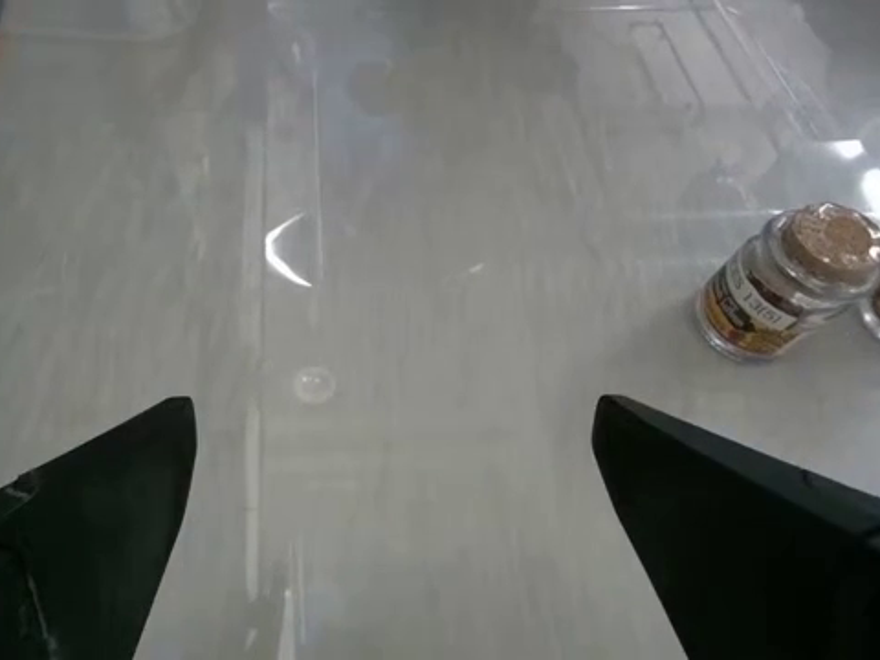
Input: the tan-topped jar near [802, 272] less than 13cm from the end effector fingertips
Return a boolean.
Output: false
